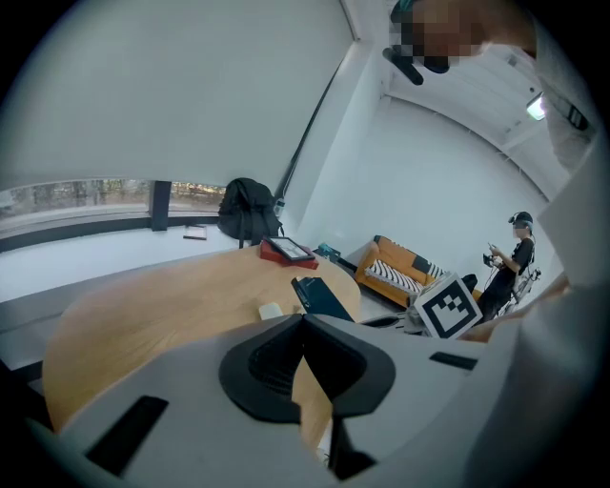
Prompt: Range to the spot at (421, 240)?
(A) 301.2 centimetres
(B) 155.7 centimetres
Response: B

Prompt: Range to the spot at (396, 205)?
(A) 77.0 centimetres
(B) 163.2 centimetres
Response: B

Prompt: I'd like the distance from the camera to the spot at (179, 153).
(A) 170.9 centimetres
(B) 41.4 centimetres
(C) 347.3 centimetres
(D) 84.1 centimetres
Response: B

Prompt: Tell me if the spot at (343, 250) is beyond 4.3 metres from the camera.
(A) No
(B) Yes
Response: A

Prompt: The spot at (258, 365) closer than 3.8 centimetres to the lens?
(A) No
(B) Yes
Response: A

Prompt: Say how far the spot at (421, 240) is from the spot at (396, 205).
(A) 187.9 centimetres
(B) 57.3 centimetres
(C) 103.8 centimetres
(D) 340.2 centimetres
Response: B

